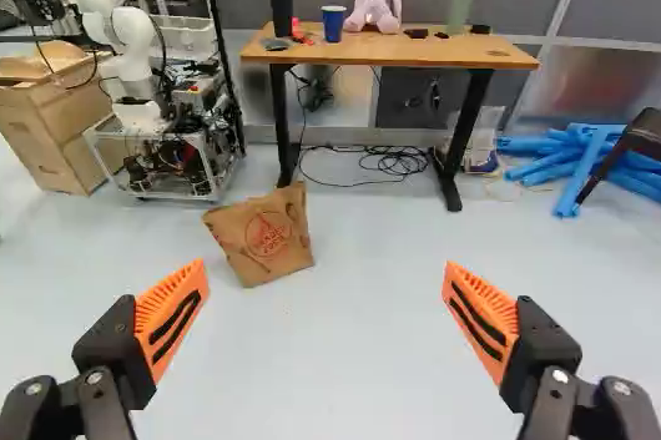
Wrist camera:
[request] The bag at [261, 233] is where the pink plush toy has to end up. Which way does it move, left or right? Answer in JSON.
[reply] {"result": "left"}
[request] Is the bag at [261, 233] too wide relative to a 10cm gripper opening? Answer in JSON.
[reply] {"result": true}
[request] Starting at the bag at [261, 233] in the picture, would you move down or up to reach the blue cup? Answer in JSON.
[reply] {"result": "up"}
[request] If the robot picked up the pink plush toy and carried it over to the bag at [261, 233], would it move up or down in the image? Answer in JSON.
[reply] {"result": "down"}
